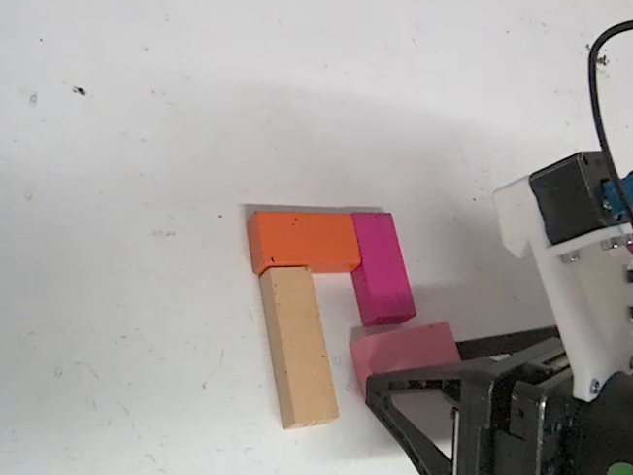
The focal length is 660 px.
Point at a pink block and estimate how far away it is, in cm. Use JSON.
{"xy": [381, 284], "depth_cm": 36.5}
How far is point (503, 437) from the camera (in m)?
0.262
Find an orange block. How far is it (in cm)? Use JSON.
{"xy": [290, 239], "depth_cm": 35.0}
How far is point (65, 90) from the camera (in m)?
0.345
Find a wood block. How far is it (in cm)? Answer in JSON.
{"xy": [290, 303], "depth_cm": 33.5}
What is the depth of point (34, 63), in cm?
34.3
